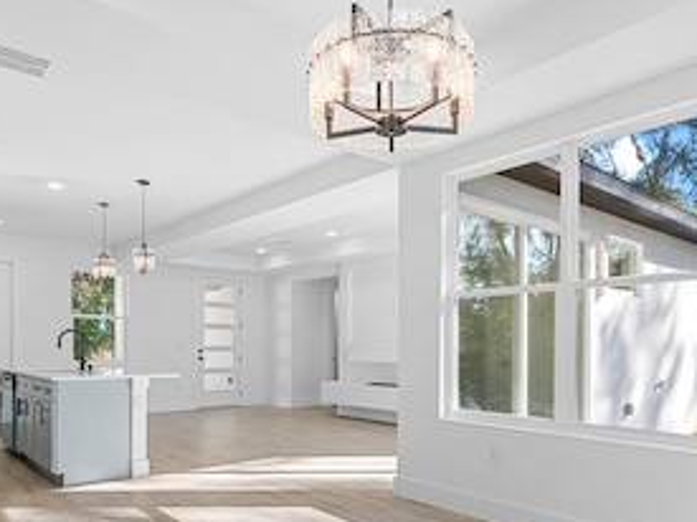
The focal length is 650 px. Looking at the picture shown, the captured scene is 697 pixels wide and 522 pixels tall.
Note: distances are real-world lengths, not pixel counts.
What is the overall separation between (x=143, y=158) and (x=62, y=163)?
30.7 inches

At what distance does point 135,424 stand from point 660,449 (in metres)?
4.18

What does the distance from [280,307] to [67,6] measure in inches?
373

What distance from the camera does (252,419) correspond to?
31.8ft

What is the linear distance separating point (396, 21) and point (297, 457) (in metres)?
5.20

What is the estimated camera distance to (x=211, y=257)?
10.9 metres

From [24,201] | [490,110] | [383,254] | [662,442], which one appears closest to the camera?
[662,442]

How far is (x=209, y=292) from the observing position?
37.7ft

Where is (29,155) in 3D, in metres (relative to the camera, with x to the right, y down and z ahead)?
(-2.79, -0.87, 5.91)

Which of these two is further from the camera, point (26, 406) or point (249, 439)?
point (249, 439)

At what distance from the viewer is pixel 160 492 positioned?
4839mm

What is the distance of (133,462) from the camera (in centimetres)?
546

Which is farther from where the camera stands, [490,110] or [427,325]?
[427,325]

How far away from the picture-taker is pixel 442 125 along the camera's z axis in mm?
2448

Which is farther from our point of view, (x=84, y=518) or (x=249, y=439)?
(x=249, y=439)

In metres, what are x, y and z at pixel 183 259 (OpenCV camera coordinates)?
(-2.67, 0.05, 10.72)

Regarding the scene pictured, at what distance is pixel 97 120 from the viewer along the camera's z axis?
5.09 meters

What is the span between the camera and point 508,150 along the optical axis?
4335 millimetres

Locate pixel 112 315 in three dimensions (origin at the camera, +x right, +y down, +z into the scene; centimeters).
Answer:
(-372, 92, 1031)

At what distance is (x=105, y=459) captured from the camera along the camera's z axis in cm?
531

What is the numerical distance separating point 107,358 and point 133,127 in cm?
600

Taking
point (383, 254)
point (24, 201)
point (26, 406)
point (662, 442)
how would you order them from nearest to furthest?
point (662, 442) < point (26, 406) < point (24, 201) < point (383, 254)

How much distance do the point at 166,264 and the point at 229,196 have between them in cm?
380
